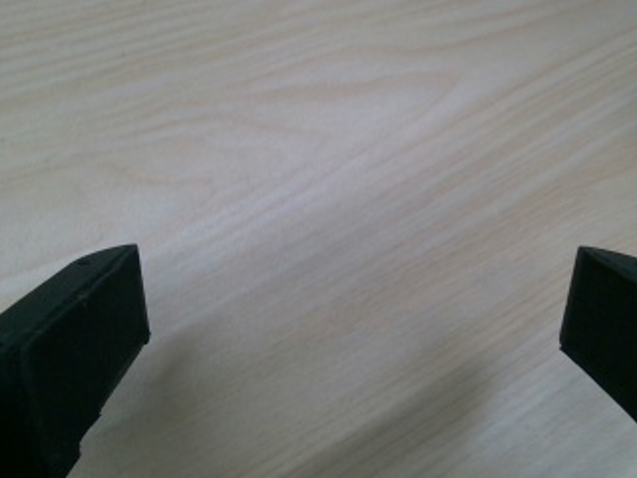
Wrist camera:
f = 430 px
> Distance of the surface at [498, 208] relative to the surface at [112, 331]?
A) 21cm
B) 11cm
B
> What distance separates the surface at [564, 337] from the camera?
A) 15cm
B) 28cm
C) 8cm
C
> Estimate the distance that separates the surface at [532, 90] and the surface at [624, 98].
A) 1cm
B) 2cm
C) 4cm
C
> distance camera the surface at [112, 331]
A) 22cm
B) 7cm
C) 13cm
D) 4cm
B
> In this picture, how far from the camera is the surface at [337, 439]?
A) 10cm
B) 5cm
A
> What's the distance from my viewpoint to the surface at [624, 98]?
A) 16cm
B) 33cm
C) 8cm
A
> The surface at [532, 90] or the surface at [498, 208]: which one is farther away from the camera?
A) the surface at [498, 208]
B) the surface at [532, 90]
B
